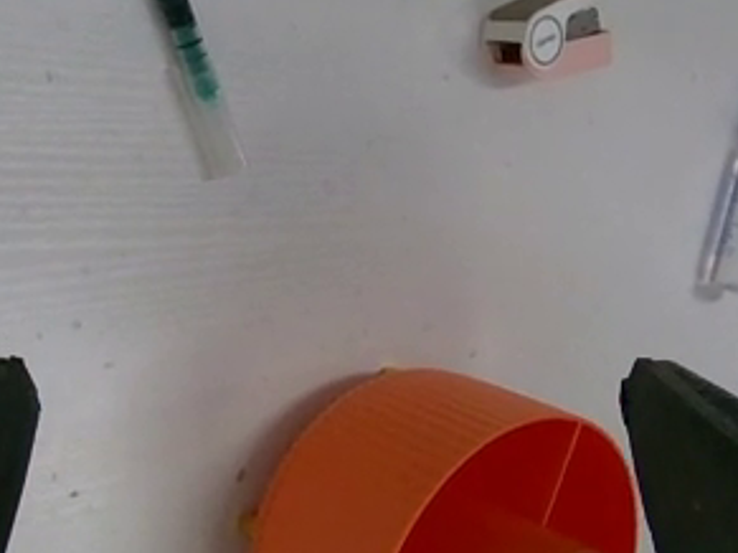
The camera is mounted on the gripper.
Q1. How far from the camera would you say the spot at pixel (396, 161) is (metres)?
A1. About 0.420 m

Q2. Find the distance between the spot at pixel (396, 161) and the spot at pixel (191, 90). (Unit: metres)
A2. About 0.102 m

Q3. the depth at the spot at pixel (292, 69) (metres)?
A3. About 0.379 m

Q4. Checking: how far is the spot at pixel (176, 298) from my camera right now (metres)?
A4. About 0.369 m

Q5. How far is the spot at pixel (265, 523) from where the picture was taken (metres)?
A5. About 0.390 m

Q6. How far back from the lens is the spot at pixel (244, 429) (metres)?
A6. About 0.400 m

